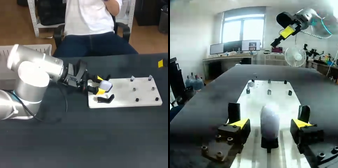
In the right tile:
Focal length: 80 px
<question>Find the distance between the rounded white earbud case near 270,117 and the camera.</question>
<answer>8.4 centimetres</answer>
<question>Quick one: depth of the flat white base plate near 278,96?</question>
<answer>22.0 centimetres</answer>
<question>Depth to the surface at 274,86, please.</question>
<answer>27.4 centimetres</answer>
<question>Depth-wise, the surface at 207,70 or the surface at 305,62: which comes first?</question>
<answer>the surface at 305,62</answer>
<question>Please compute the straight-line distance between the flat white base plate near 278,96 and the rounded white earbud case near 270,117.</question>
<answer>14.5 centimetres</answer>
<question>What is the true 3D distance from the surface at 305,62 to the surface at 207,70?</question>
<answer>303.7 centimetres</answer>
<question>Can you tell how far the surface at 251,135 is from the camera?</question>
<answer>11.5 centimetres</answer>
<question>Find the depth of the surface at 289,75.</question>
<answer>41.3 centimetres</answer>
